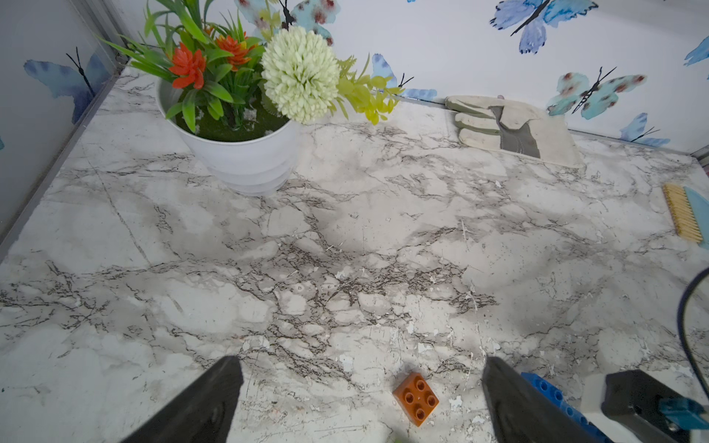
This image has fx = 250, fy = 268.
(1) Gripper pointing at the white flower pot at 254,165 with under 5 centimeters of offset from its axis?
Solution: No
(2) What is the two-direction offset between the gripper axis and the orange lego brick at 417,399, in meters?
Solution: It's 0.058 meters right and 0.164 meters down in the gripper's frame.
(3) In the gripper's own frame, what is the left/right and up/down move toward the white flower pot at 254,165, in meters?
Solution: To center the white flower pot at 254,165 on the tool axis, the gripper moves 0.102 meters left and 0.027 meters up.
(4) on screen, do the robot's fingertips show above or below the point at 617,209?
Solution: In the picture, the robot's fingertips are below the point at 617,209.
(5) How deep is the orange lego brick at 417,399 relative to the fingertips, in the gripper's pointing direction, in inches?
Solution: Roughly 3.3 inches ahead of the tips.
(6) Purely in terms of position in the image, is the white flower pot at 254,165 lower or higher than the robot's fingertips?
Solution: In the image, the white flower pot at 254,165 appears higher than the robot's fingertips.
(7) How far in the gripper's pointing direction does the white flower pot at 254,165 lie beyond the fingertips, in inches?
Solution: Still 7.2 inches.
